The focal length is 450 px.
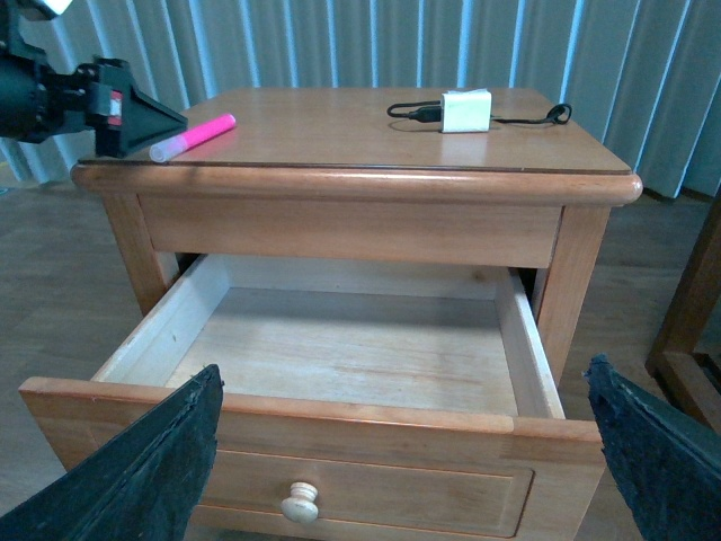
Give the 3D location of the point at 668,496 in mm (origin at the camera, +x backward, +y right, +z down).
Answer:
(-77, 54, 38)

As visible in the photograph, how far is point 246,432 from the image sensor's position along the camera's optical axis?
285 millimetres

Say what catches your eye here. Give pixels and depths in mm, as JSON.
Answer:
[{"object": "white charger block", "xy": [464, 111], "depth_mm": 451}, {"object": "round knob", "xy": [299, 500], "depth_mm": 294}]

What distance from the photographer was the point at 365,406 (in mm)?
275

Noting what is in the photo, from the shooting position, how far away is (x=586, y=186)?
1.139ft

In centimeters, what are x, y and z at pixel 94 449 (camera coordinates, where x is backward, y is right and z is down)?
(-32.0, -19.2, 12.5)

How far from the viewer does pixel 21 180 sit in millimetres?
1858

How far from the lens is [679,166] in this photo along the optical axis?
1531 mm

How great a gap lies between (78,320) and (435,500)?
103.8cm

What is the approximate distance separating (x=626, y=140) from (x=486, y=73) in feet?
1.827

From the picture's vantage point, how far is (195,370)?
0.453 meters

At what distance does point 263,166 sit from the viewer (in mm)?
381

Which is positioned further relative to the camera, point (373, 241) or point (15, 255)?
point (15, 255)

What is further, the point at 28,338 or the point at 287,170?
the point at 28,338

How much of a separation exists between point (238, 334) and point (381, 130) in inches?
10.74

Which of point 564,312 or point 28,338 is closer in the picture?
point 564,312

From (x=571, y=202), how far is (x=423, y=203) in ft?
0.385

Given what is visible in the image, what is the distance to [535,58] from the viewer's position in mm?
1392
